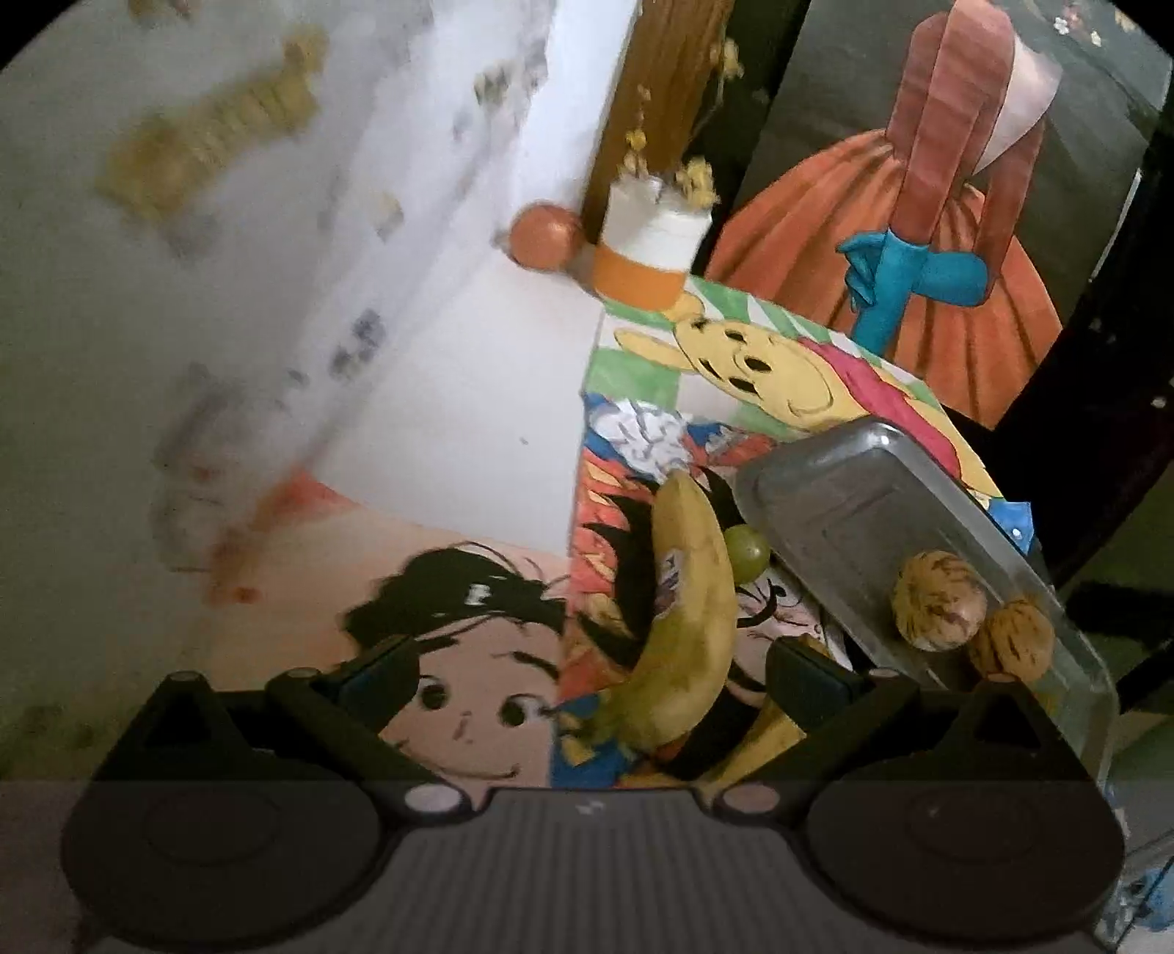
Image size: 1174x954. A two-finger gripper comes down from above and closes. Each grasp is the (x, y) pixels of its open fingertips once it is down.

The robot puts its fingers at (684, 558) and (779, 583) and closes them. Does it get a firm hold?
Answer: No

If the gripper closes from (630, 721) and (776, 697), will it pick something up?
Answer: No

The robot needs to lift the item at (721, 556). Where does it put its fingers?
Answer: [[619, 593], [743, 640]]

